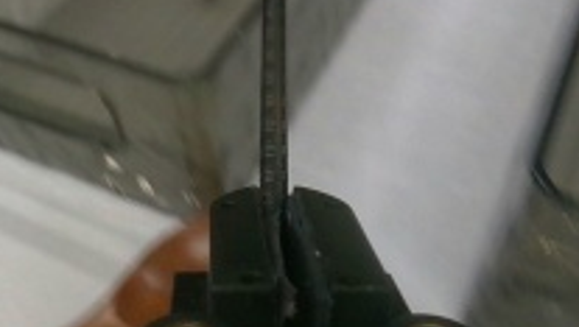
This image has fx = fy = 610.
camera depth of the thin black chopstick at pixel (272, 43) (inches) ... 4.7
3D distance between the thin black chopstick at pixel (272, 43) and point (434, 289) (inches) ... 4.9
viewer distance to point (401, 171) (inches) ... 9.6
